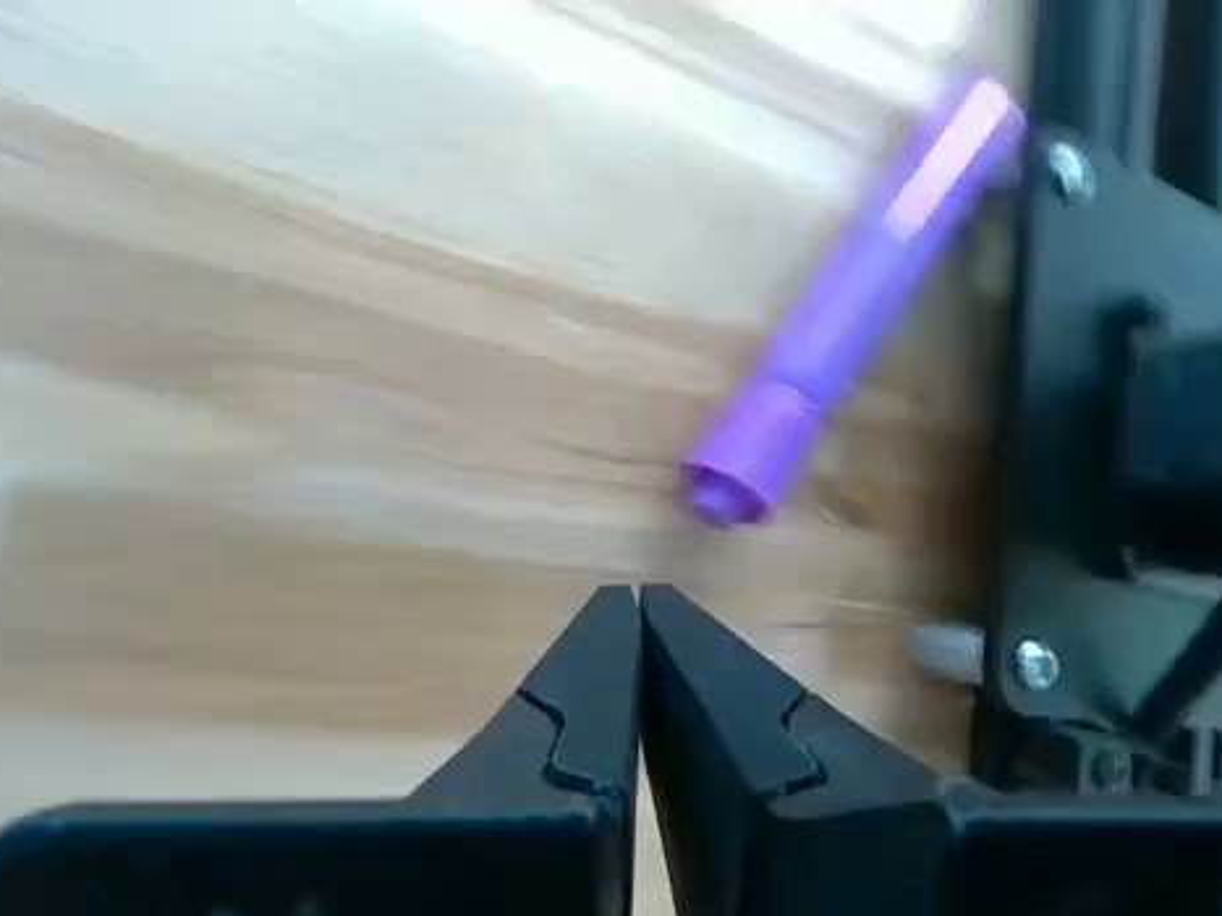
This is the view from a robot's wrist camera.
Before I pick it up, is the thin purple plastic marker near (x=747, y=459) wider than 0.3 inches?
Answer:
yes
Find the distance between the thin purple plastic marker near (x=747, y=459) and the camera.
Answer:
15.8 centimetres
